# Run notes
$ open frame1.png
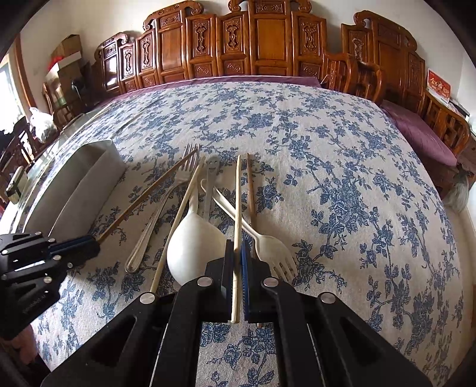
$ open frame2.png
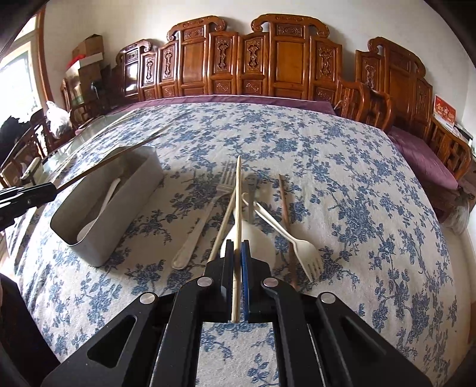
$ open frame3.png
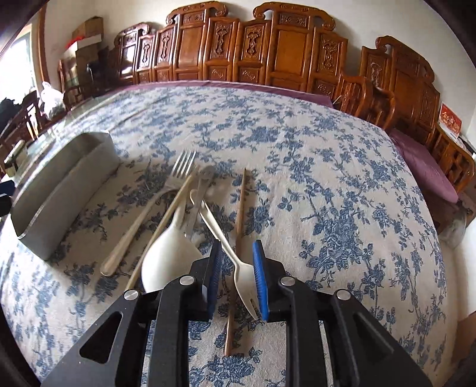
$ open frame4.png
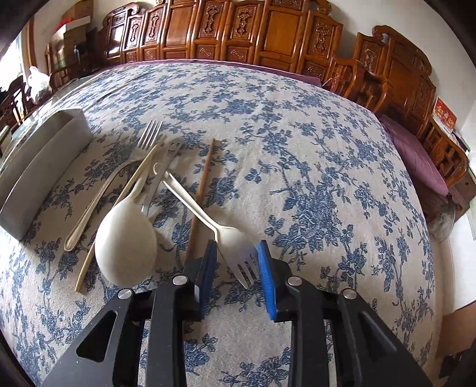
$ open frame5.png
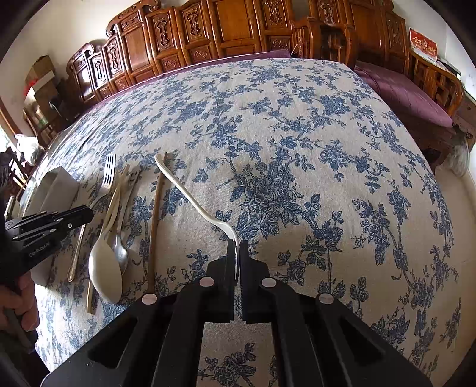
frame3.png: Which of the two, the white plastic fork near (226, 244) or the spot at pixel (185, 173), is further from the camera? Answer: The spot at pixel (185, 173).
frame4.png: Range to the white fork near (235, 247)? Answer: 12.6 cm.
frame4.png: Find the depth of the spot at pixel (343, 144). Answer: 25.0 cm.
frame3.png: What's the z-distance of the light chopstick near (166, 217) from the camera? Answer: 18.1 cm.
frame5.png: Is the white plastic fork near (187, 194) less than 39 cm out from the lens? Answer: Yes.
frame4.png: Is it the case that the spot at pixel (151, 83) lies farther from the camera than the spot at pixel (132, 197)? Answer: Yes.
